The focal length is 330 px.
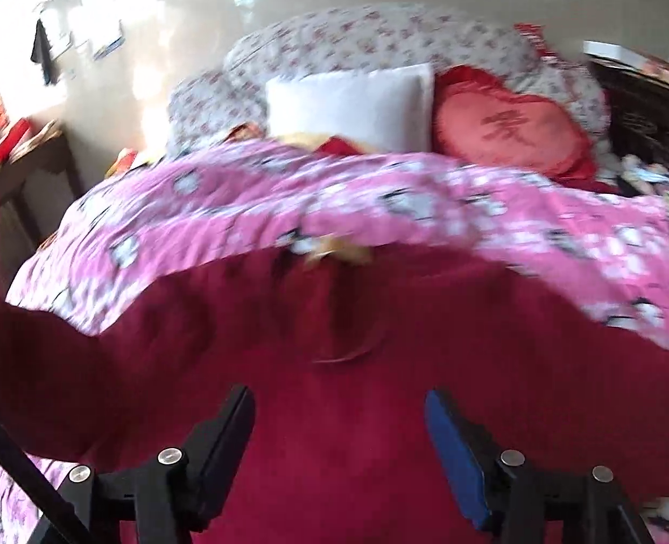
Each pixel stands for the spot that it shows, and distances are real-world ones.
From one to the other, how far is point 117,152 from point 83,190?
413 mm

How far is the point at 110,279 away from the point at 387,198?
0.29 metres

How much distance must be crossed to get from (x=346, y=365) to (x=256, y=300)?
0.285 feet

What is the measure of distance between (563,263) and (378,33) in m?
0.77

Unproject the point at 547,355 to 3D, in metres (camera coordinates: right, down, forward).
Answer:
(0.130, 0.048, 0.167)

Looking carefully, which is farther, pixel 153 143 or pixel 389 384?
pixel 153 143

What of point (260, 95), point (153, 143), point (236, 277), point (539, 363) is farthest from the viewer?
point (153, 143)

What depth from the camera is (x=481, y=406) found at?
0.512ft

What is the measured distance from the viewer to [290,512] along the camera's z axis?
13.7 cm

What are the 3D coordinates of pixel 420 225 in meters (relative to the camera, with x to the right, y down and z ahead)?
(0.075, -0.041, 0.281)

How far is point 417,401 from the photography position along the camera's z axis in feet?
0.55

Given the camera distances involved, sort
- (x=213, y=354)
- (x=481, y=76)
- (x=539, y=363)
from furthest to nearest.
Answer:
(x=481, y=76), (x=213, y=354), (x=539, y=363)

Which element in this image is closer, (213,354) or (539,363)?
(539,363)

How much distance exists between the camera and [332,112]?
685 mm

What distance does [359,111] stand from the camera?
2.198 ft

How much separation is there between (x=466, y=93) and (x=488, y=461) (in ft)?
2.76

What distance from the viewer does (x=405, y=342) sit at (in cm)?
18.8

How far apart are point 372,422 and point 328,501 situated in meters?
0.05

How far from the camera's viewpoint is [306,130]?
2.325ft

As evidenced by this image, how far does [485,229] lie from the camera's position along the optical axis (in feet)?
1.00

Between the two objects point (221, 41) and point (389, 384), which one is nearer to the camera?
point (389, 384)

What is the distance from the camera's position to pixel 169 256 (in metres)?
0.28

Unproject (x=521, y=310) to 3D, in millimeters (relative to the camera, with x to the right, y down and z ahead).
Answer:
(122, 23, 191)
